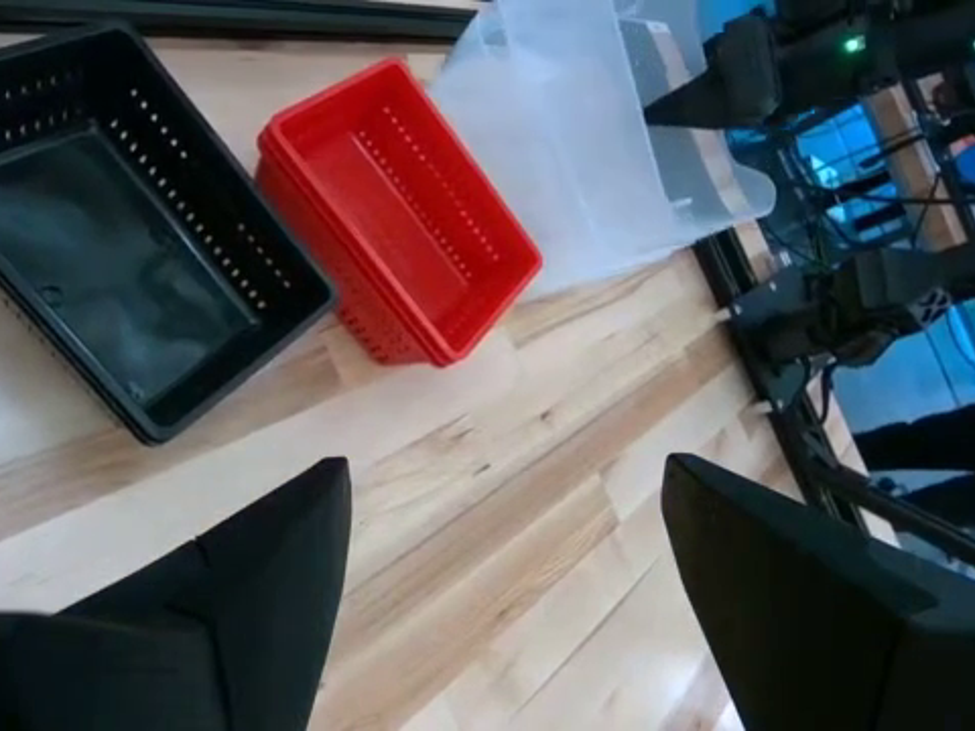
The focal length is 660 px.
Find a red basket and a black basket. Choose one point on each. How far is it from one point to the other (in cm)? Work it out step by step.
Red basket: pixel (380, 191), depth ~ 43.1 cm
Black basket: pixel (45, 141), depth ~ 31.4 cm
Difference in the image plane ~ 15.0 cm
Depth difference = 43.1 - 31.4 = 11.7 cm
Straight-line distance = sqrt(difference in the image plane**2 + depth difference**2) = sqrt(15.0**2 + 11.7**2) = 19.0 cm
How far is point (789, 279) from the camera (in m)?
0.788
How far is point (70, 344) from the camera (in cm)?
24.2
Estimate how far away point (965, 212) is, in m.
1.697
